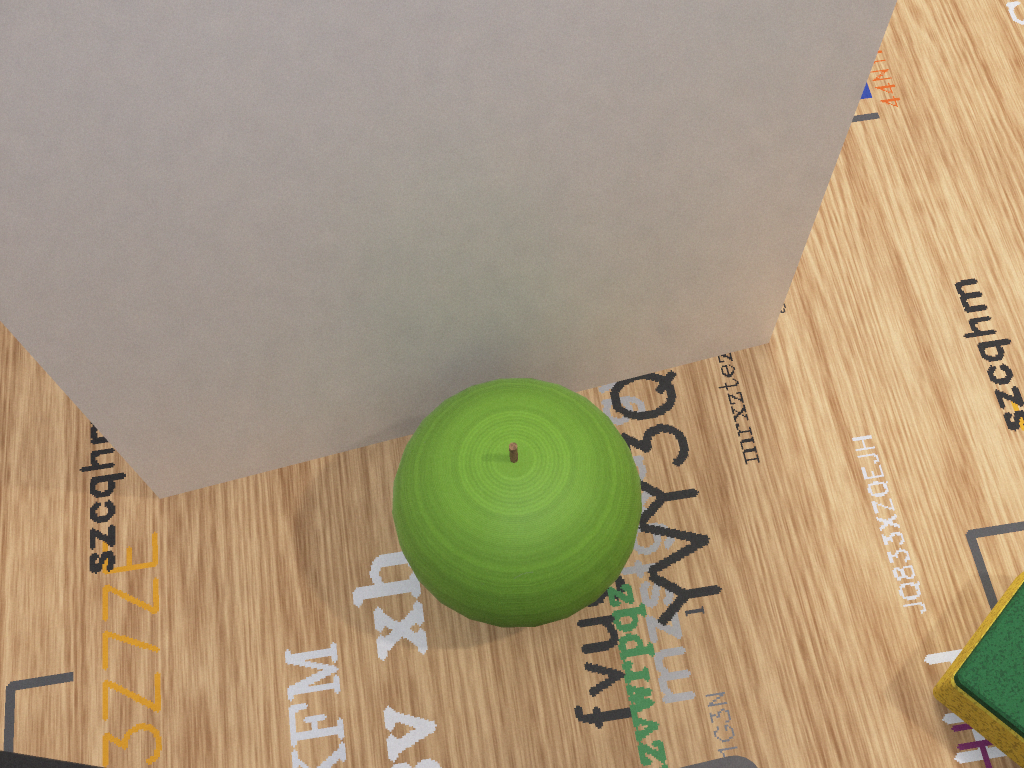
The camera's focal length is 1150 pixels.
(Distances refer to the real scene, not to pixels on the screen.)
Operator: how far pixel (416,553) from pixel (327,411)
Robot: About 2.7 in
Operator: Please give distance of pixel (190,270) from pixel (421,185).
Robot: About 2.6 in
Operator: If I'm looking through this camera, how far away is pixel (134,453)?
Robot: About 15.3 in
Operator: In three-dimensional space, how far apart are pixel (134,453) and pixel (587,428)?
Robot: About 6.1 in
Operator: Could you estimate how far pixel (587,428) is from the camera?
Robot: About 14.2 in
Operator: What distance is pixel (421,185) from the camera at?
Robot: About 11.8 in
